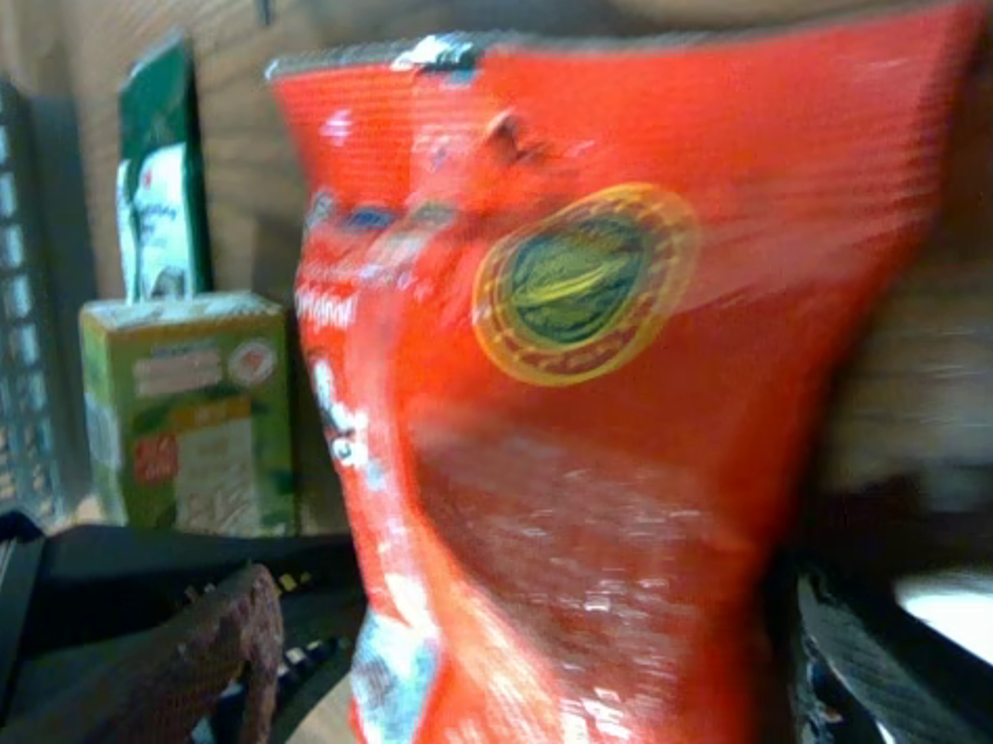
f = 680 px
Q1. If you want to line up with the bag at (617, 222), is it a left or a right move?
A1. Right, as far as I can tell.

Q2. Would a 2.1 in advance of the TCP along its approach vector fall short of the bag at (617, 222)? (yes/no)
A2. no

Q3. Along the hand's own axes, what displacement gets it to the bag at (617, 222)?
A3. Shift 0.6 in to the right, 2.0 in up and 0.9 in forward.

